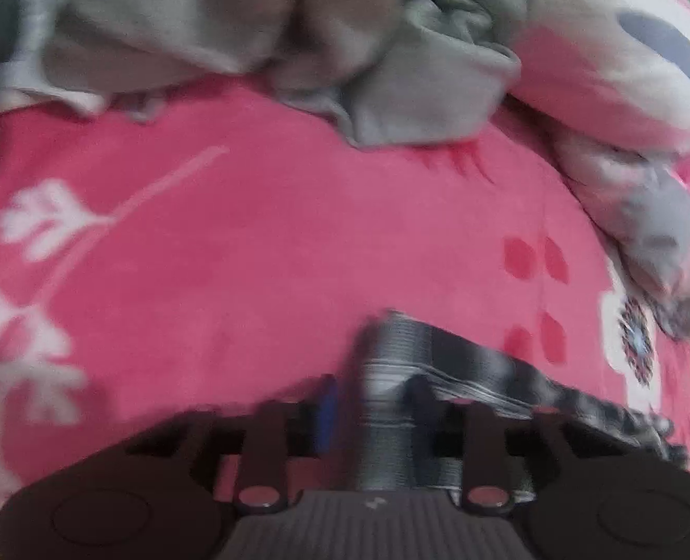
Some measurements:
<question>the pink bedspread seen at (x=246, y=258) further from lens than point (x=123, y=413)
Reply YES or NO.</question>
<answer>YES.</answer>
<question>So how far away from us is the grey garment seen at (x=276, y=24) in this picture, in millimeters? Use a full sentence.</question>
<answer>Relative to the camera, the grey garment seen at (x=276, y=24) sits at a depth of 160 mm.</answer>
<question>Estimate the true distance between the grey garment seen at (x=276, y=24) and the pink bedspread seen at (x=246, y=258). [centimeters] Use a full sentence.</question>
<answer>Taking depth into account, the grey garment seen at (x=276, y=24) and the pink bedspread seen at (x=246, y=258) are 11.8 cm apart.</answer>
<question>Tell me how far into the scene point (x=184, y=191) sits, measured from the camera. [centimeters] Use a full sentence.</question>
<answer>The camera sees point (x=184, y=191) at a depth of 17.0 cm.</answer>
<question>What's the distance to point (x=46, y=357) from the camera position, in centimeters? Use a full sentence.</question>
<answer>Point (x=46, y=357) sits 10.9 cm from the camera.</answer>
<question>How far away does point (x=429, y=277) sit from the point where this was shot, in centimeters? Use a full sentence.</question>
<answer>Relative to the camera, point (x=429, y=277) sits at a depth of 23.8 cm.</answer>
